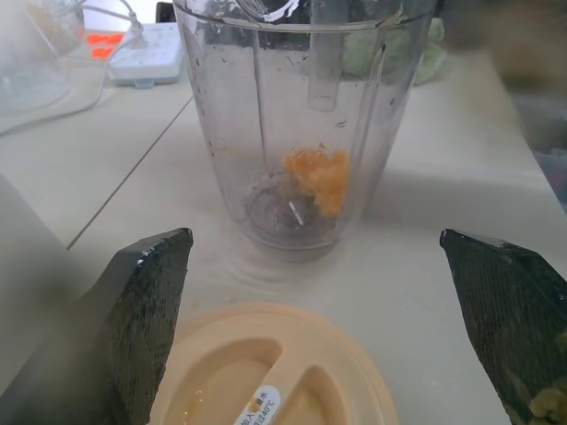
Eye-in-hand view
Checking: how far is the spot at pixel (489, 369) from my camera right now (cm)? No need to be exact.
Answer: 8
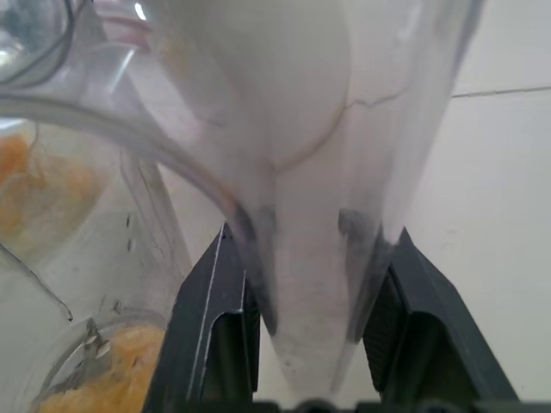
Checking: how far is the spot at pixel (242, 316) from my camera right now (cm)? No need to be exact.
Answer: 6
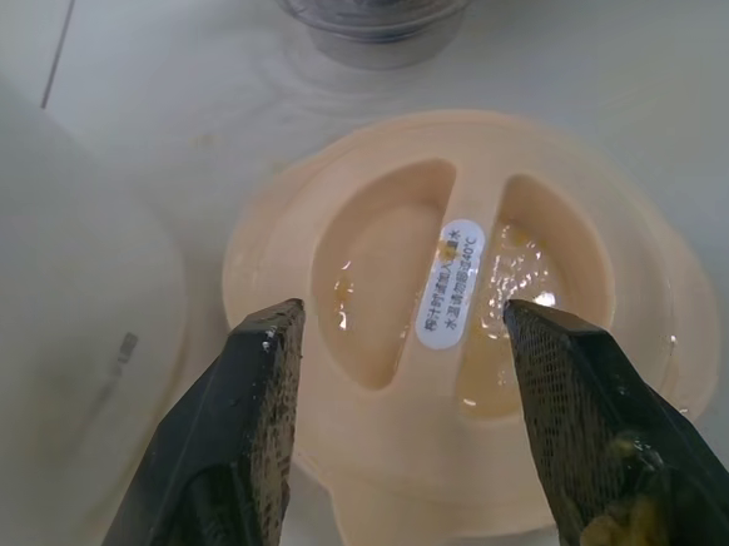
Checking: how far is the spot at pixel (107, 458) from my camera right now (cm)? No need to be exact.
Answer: 13
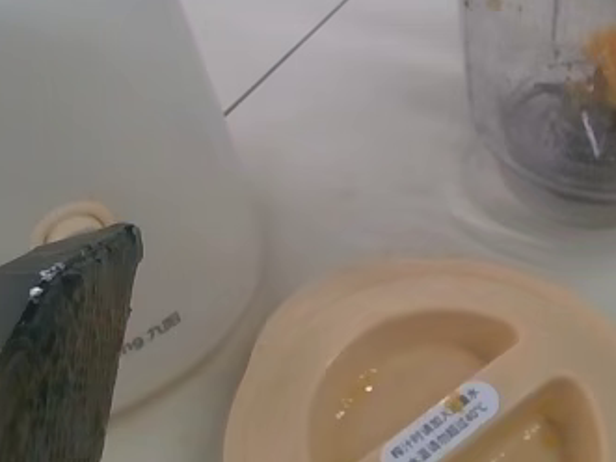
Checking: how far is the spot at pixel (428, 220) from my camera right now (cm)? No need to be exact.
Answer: 29
